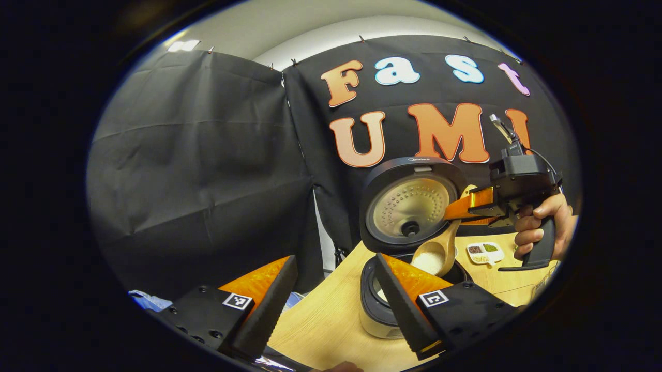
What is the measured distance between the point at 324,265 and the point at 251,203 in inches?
37.90

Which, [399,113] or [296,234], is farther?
[296,234]

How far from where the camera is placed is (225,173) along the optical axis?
57.3 cm

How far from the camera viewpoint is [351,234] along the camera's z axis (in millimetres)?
1114

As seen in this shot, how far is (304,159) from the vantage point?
3.513 feet

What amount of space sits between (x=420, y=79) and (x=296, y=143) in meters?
0.846

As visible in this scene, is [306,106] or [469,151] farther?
[306,106]

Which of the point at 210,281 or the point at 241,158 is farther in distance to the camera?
the point at 241,158

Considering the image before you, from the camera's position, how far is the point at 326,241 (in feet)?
3.881

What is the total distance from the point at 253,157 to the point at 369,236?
25.73 inches

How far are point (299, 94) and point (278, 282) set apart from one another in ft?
3.843

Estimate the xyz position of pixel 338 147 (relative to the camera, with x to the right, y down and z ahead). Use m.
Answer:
(0.045, -0.257, 0.892)

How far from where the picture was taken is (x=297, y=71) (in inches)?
35.44

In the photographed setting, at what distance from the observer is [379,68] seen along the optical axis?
0.612 m

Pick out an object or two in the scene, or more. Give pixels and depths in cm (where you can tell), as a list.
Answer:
- wooden spoon (437,253)
- open rice cooker (380,305): 21.2 cm

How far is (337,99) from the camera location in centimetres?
79.9

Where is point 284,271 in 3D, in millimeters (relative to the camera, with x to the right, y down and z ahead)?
(-37, 76, 113)

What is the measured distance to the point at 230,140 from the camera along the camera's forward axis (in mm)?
605
